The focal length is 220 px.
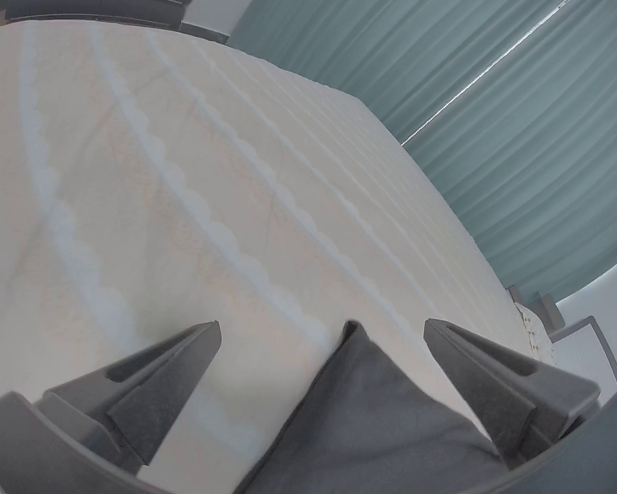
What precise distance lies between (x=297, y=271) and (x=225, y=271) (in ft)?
0.181

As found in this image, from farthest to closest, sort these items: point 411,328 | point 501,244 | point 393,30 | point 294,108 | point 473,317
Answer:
1. point 501,244
2. point 393,30
3. point 473,317
4. point 294,108
5. point 411,328

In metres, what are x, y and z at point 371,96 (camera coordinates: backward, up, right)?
(-1.191, 0.952, 0.397)

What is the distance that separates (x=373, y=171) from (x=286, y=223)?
30.4 centimetres

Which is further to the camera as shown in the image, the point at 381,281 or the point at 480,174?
the point at 480,174

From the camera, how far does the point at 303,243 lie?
185mm

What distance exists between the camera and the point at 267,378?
0.114 m

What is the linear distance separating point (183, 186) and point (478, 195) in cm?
154.5

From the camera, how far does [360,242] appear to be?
0.793 feet

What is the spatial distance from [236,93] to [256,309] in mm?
261

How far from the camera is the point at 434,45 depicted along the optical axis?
866 mm

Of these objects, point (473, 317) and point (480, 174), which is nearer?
point (473, 317)

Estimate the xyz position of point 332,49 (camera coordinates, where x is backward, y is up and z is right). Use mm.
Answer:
(-1161, 1333, 146)

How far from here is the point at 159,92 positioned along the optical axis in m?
0.155

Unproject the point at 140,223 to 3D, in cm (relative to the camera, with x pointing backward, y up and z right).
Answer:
(-10.8, 1.0, -9.4)

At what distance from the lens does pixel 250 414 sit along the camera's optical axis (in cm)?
9.9

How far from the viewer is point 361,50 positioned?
108.3 cm

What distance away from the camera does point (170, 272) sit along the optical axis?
0.109 meters

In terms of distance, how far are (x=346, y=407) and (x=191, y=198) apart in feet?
0.543

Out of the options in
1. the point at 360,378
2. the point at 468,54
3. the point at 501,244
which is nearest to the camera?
the point at 360,378

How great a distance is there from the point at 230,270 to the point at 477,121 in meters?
1.502

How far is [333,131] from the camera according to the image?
0.394m

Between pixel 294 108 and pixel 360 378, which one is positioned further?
pixel 294 108
